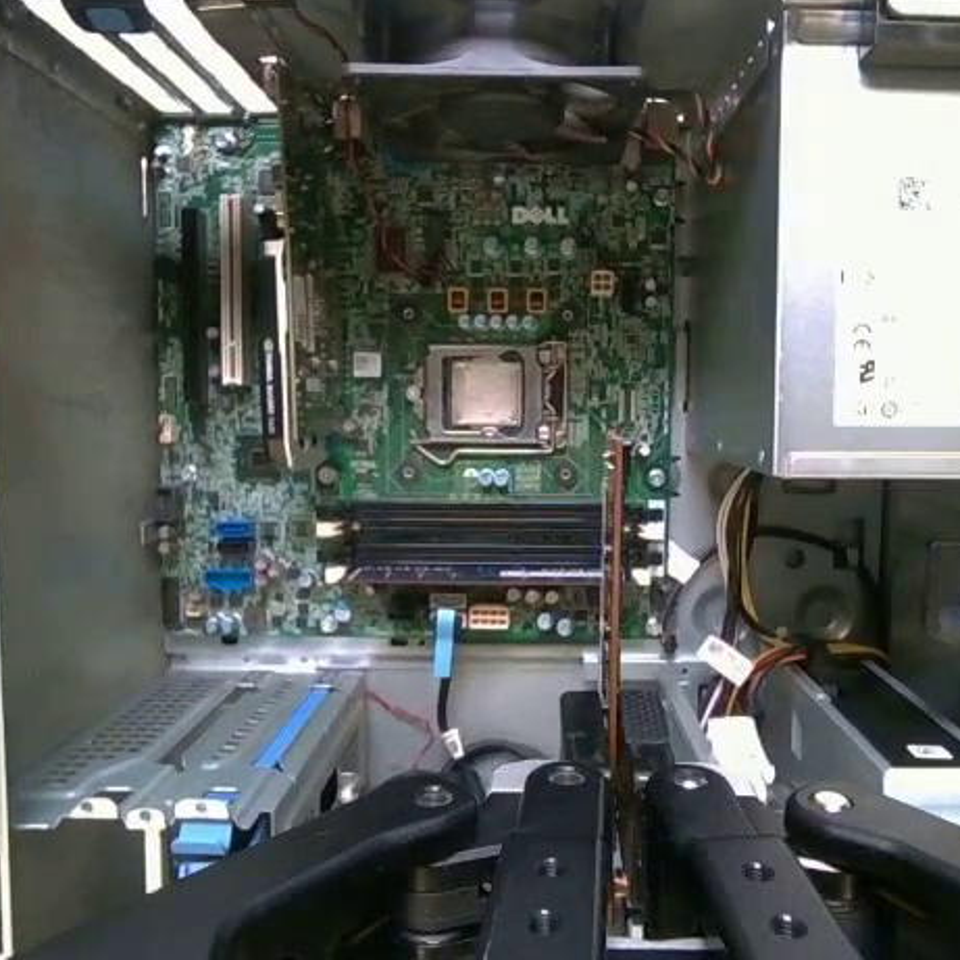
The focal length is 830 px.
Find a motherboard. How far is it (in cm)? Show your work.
Pixel: (409, 355)
Endpoints: (160, 365), (672, 368)
Apparent size = √((672 - 160)² + (368 - 365)²) = 512 px
True size ≈ 24.3 cm
Depth = focal length × true size / apparent size = 830 × 24.3 / 512 = 39.4 cm
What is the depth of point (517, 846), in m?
0.10
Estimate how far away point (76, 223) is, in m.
0.33
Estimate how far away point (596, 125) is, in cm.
29.2
